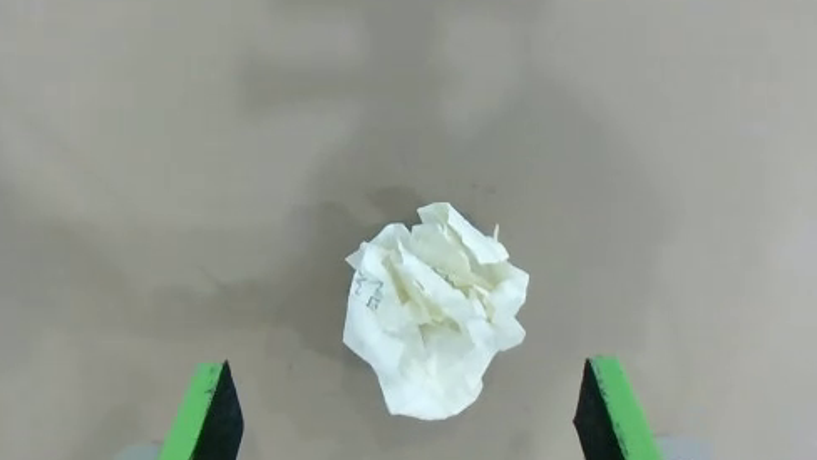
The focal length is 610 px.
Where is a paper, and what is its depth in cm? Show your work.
Location: (436, 298)
Endpoints: (365, 360), (508, 258)
Size in the image = sqrt((508 - 365)^2 + (360 - 258)^2) = 176 px
Physical size: about 4.8 cm
Depth = focal length * physical size / size in the image = 610 * 4.8 / 176 = 16.6 cm
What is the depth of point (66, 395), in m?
0.181
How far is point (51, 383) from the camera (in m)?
0.180
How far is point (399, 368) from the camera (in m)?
0.155
